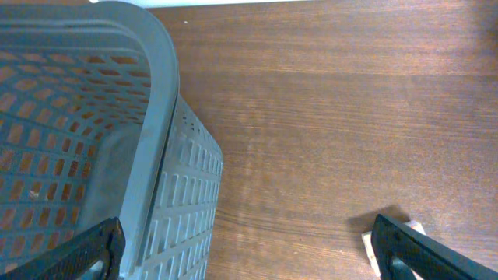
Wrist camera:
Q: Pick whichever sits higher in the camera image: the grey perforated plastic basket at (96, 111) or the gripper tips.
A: In the camera image, the grey perforated plastic basket at (96, 111) appears higher than the gripper tips.
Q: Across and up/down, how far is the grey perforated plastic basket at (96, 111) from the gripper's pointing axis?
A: The gripper should go 23.7 cm to the left and 5.7 cm down.
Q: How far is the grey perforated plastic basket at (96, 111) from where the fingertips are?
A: 38.2 cm in a straight line.
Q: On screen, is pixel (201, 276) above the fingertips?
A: No.
